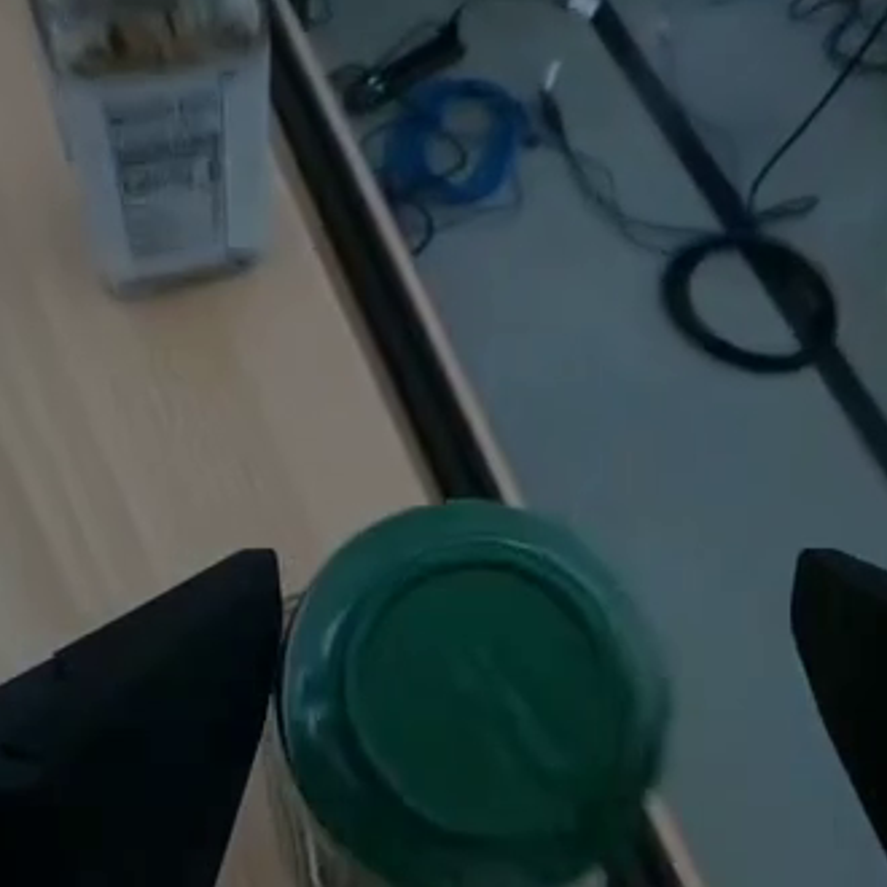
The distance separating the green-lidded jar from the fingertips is two centimetres.
